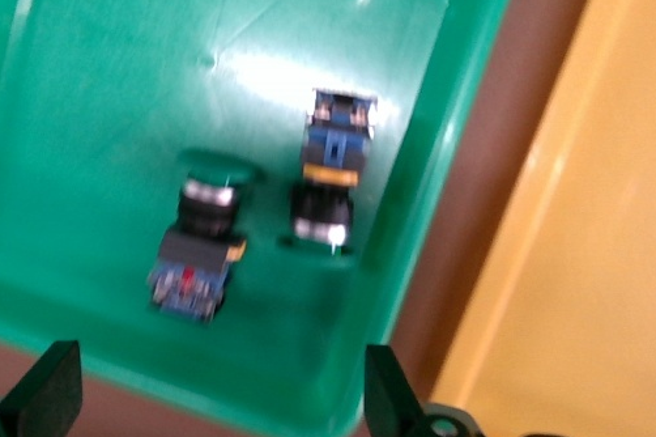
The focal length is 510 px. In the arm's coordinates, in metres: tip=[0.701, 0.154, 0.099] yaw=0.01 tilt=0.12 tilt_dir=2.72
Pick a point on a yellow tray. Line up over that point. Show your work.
Yellow tray: at (612, 250)
Where the gripper would land: (260, 276)
Offset right in the image ≈ 0.172 m
Offset up in the image ≈ 0.016 m
Image right, in the arm's axes = (cos(yaw), sin(yaw)) = (cos(0.01), sin(0.01)) = (1.000, 0.010)
Image up, in the arm's axes = (-sin(yaw), cos(yaw)) = (-0.010, 1.000)
Move = offset right × image right + offset up × image up = 0.172 × (1.000, 0.010) + 0.016 × (-0.010, 1.000) = (0.172, 0.018) m
Goal = tip + move = (0.701, 0.154) + (0.172, 0.018) = (0.873, 0.172) m
Length of the move = √(0.172² + 0.018²) = 0.173 m
Lined up to begin with (within 0.02 m)? 0.173 ≥ 0.02, so no
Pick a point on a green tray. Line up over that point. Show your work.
Green tray: at (102, 16)
Where the gripper would land: (260, 276)
Offset right in the image ≈ -0.081 m
Offset up in the image ≈ 0.136 m
Image right, in the arm's axes = (cos(yaw), sin(yaw)) = (cos(0.01), sin(0.01)) = (1.000, 0.010)
Image up, in the arm's axes = (-sin(yaw), cos(yaw)) = (-0.010, 1.000)
Move = offset right × image right + offset up × image up = -0.081 × (1.000, 0.010) + 0.136 × (-0.010, 1.000) = (-0.082, 0.135) m
Goal = tip + move = (0.701, 0.154) + (-0.082, 0.135) = (0.619, 0.289) m
Length of the move = √((-0.082)² + 0.135²) = 0.158 m
Lined up to begin with (within 0.02 m)? 0.158 ≥ 0.02, so no
